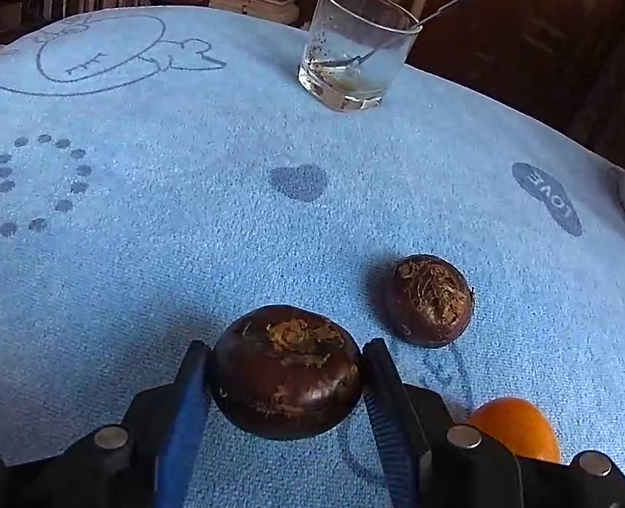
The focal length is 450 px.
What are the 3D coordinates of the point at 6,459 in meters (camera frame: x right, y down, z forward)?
(-0.089, 0.063, 0.101)

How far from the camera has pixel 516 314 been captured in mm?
213

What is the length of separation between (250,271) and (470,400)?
10.6cm

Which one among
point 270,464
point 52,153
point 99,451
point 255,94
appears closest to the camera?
point 99,451

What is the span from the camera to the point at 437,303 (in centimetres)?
17.6

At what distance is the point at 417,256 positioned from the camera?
0.193 meters

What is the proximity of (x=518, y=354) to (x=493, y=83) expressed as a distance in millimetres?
1848

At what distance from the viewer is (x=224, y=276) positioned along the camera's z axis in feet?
0.571

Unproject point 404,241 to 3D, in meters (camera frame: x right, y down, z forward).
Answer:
(0.046, -0.006, 0.223)

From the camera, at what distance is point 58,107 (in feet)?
0.675

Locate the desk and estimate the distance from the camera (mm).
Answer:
(145, 207), 183 mm

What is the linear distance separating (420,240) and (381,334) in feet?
0.217

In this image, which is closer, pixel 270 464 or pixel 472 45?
pixel 270 464

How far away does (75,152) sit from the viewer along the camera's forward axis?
189 mm

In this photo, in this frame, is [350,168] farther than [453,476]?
Yes

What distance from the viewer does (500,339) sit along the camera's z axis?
19.9 centimetres

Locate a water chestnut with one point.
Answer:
(286, 371)

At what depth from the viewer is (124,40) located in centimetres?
27.8

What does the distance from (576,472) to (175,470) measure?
0.076 metres
